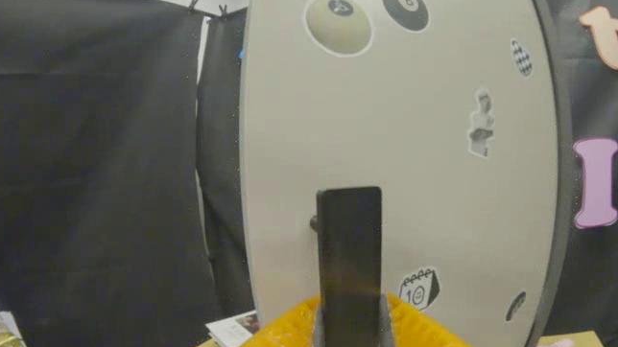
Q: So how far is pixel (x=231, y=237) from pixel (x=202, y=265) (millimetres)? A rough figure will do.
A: 200 mm.
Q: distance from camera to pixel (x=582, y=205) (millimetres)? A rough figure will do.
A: 650 mm.
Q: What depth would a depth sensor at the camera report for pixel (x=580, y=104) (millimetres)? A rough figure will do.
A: 645 mm.
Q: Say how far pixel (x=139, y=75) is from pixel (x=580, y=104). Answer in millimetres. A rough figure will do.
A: 1474 mm.
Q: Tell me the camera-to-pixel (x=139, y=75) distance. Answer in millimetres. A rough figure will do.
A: 937 mm.
